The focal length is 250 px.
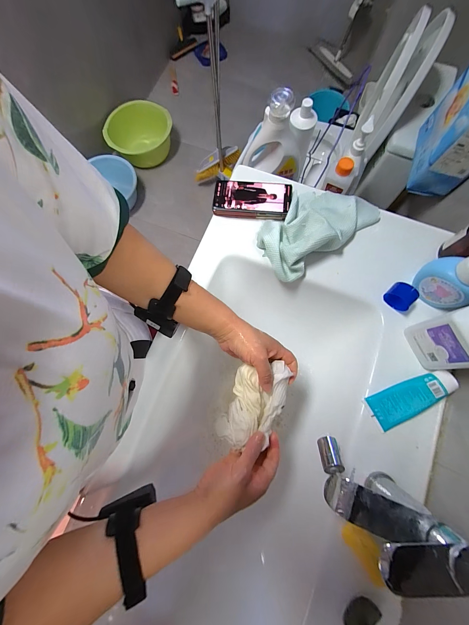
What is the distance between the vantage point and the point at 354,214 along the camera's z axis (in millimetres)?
484

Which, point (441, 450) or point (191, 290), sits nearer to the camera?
point (191, 290)

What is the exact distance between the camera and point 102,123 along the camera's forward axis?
54.62 inches

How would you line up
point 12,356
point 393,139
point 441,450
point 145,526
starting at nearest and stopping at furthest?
point 12,356
point 145,526
point 441,450
point 393,139

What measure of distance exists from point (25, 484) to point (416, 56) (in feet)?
4.081

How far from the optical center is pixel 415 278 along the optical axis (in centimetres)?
44.2

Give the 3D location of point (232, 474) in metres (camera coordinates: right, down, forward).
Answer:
(-0.002, 0.212, 0.323)

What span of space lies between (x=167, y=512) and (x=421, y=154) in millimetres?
927

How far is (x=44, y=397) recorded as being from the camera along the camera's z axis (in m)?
0.157

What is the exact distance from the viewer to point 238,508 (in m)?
0.323

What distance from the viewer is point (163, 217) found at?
1444 millimetres

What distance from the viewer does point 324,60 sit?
1.612 metres

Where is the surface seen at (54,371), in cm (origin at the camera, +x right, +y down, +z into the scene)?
(-11.5, 3.8, 15.8)

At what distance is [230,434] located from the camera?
0.383 m

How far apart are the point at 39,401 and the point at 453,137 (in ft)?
2.709

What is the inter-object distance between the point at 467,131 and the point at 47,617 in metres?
0.955

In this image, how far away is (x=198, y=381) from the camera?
0.550 meters

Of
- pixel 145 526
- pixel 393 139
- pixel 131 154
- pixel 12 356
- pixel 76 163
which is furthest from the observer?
pixel 131 154

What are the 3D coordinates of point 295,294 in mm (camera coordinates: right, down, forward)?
(130, -38, 521)

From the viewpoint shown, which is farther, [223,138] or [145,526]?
[223,138]

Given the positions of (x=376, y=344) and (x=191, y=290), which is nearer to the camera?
(x=191, y=290)

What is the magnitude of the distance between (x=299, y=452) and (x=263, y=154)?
746mm

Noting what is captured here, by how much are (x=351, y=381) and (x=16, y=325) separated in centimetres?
53.3
